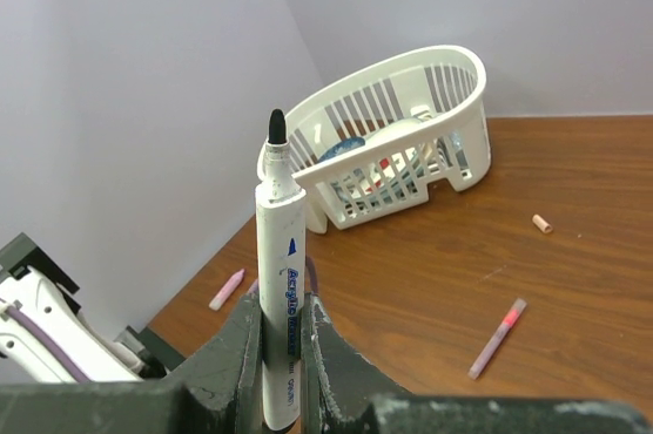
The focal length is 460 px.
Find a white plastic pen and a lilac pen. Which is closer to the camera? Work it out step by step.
White plastic pen: pixel (281, 197), depth ≈ 11.3 cm
Lilac pen: pixel (518, 306), depth ≈ 56.5 cm
Comparison: 11.3 < 56.5
Answer: white plastic pen
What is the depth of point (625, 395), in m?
0.446
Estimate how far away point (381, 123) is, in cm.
100.3
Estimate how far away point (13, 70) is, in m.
0.745
